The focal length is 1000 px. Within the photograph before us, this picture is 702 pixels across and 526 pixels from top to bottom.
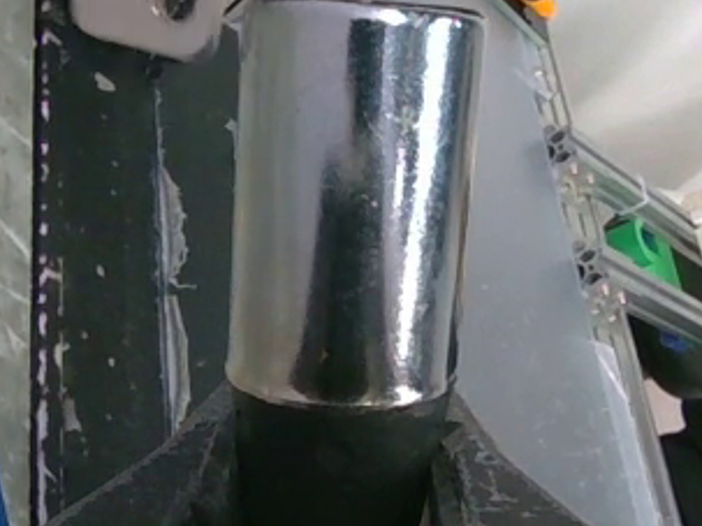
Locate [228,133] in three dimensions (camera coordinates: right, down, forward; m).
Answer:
(-0.065, -0.069, 0.537)

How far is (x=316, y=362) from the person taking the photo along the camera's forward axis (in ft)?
0.320

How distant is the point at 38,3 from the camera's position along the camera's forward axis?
0.475 metres

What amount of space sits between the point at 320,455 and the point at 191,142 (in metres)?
0.427

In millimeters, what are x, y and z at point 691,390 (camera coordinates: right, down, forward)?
(432, 161, 1247)

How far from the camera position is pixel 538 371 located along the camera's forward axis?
710 mm

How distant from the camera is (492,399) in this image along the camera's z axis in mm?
647

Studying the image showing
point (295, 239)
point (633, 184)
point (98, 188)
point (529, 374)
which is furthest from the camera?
point (633, 184)

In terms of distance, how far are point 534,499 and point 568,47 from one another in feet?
5.117

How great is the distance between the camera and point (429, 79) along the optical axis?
9.3cm

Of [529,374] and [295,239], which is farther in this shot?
[529,374]

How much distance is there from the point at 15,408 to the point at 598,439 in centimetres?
48.3

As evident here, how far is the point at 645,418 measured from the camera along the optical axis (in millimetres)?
822

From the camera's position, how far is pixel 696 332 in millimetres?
977

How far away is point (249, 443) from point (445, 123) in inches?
1.79

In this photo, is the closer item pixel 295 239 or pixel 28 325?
pixel 295 239

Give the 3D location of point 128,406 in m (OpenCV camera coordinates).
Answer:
(-0.092, 0.060, 0.420)

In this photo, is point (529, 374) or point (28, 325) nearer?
point (28, 325)

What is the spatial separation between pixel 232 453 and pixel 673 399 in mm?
1191

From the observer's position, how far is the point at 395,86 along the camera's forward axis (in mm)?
91

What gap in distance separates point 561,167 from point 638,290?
5.04 inches

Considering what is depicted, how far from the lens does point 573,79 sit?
1661mm

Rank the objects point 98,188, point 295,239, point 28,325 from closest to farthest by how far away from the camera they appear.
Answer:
point 295,239 → point 28,325 → point 98,188
